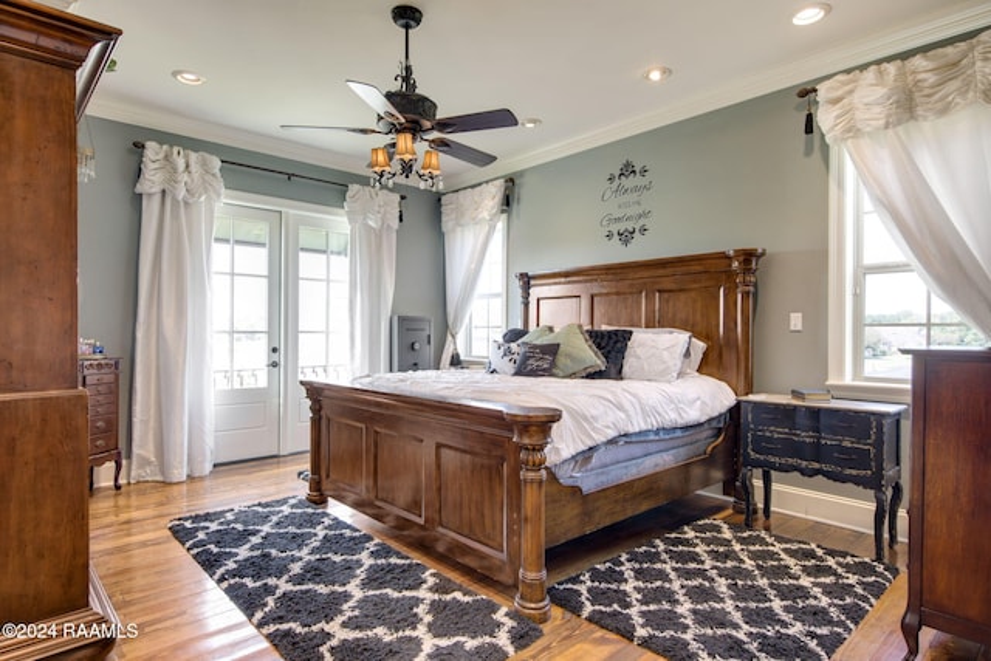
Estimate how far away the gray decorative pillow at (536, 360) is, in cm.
375.4
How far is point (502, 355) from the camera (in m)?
4.035
